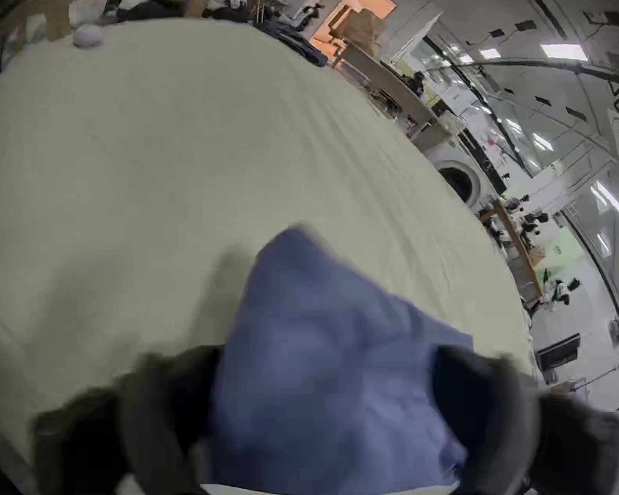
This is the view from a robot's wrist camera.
> The point at column 299, row 142 — depth?
approx. 8.8 inches
> Between the point at column 299, row 142 and the point at column 364, row 152, what's the distance?
approx. 5.7 inches
> how far away is the point at column 237, row 93 from the point at column 278, row 157
approx. 4.3 inches
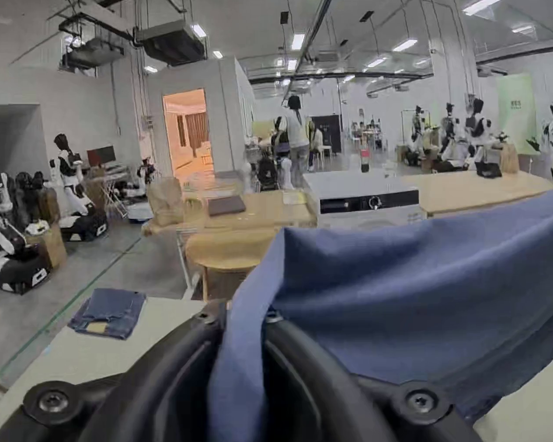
> The point at column 413, row 181 — depth?
approx. 68.3 inches
> Between the point at column 225, row 139 and the point at column 413, row 181, what's the distance?
approx. 192.2 inches
> how far away is the washing machine @ column 366, row 205 from the point at column 377, row 7
approx. 342.9 inches
